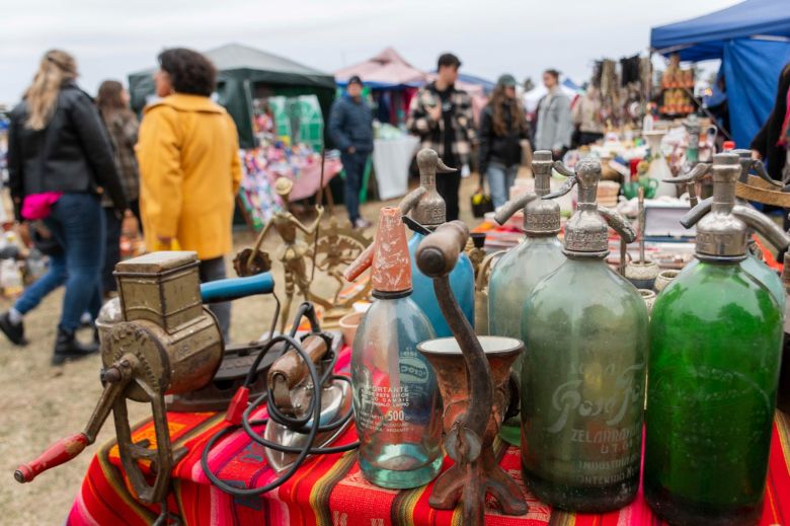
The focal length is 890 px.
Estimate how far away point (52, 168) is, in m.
4.72
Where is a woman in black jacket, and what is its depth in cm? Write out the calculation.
Pixel: (63, 186)
Endpoints: (51, 53), (78, 357)
Apparent span = sqrt((78 - 51)^2 + (357 - 53)^2) = 305 px
Actual span ≈ 163.0 cm
Depth = focal length * actual span / apparent span = 890 * 163.0 / 305 = 475.6 cm
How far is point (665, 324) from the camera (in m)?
1.46
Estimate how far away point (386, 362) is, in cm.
161.3
